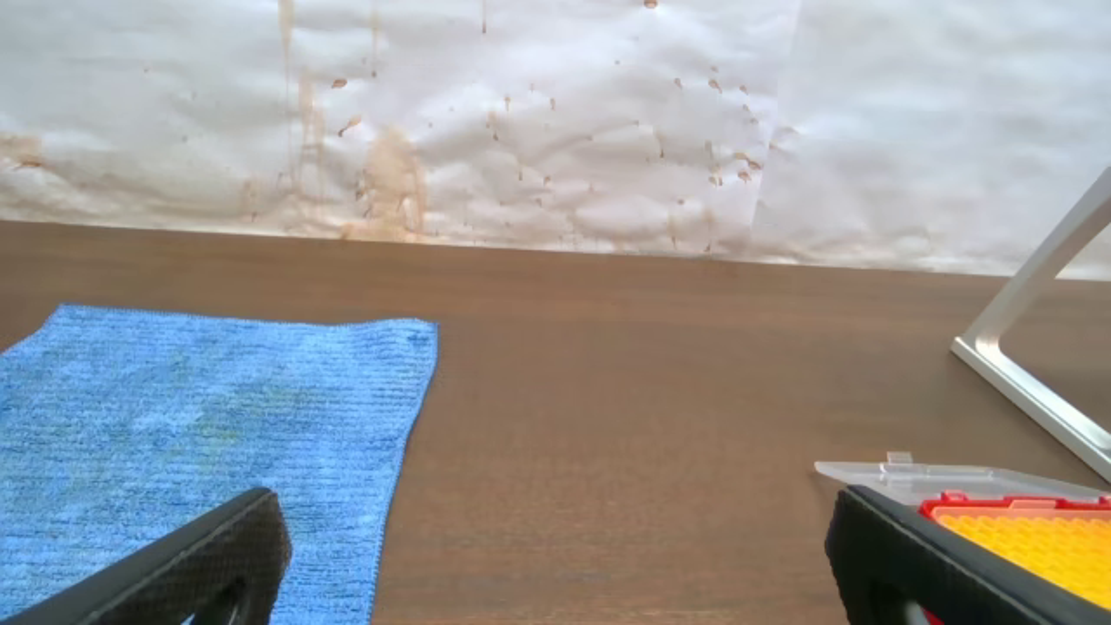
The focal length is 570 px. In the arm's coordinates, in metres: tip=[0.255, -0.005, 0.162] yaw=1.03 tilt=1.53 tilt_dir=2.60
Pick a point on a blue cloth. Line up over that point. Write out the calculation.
Blue cloth: pixel (170, 410)
Where the gripper would land: below the picture
Error right in the picture ≈ -0.236 m
Error up in the picture ≈ 0.199 m
Picture right, in the arm's axes = (cos(yaw), sin(yaw)) = (cos(1.03), sin(1.03)) = (0.515, 0.857)
Picture up, in the arm's axes = (-sin(yaw), cos(yaw)) = (-0.857, 0.515)
Move = error right × picture right + error up × picture up = -0.236 × (0.515, 0.857) + 0.199 × (-0.857, 0.515) = (-0.292, -0.100) m
New position = tip + move = (0.255, -0.005) + (-0.292, -0.100) = (-0.037, -0.105) m
Length of the move = √((-0.292)² + (-0.100)²) = 0.309 m
Lined up to begin with (within 0.02 m)? 0.309 ≥ 0.02, so no
